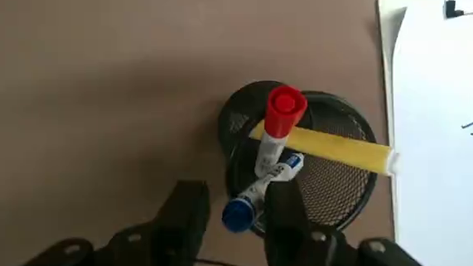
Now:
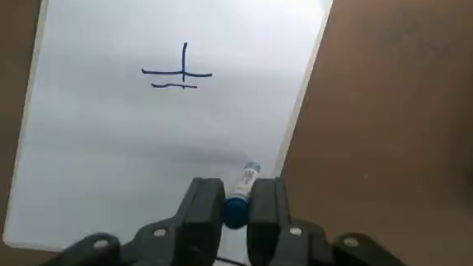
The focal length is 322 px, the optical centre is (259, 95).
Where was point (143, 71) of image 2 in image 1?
[462, 127]
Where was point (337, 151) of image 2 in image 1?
out of view
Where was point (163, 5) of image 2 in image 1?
[466, 70]
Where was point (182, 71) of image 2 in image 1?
out of view
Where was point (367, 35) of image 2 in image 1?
out of view
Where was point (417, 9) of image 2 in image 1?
out of view
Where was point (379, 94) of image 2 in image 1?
out of view
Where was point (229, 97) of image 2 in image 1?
out of view
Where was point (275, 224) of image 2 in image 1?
on the gripper
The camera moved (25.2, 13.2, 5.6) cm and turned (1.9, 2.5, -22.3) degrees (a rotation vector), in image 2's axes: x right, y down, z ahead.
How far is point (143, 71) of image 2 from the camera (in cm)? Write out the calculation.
In image 1: (462, 127)
Lens distortion: small
Without the rotation = (462, 127) rotated by (-1.9, -2.5, 22.3) degrees = (416, 207)
Parallax in x = 416 - 143 = 273 px
Pixels from centre = 416 - 259 = 157 px
Depth = (focal length * move right - pixels from centre * move ahead) / parallax = (322 * 25.2 - 157 * 5.6) / 273 = (8114.4 - 879.2) / 273 = 7235.2 / 273 = 26.5 cm
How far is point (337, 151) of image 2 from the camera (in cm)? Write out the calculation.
In image 1: out of view, so can't triangulate
Depth: about 31.2 cm
